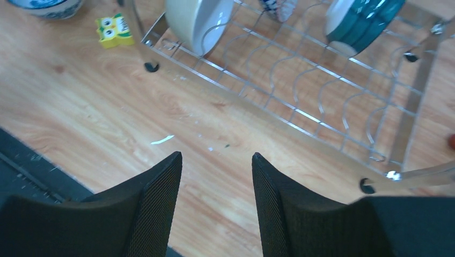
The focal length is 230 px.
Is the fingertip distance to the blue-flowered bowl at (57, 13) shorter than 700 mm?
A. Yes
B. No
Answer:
A
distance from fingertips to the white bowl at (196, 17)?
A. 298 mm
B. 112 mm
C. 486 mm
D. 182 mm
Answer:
D
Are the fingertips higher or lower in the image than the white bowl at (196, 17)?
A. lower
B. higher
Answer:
A
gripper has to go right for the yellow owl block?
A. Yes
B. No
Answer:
B
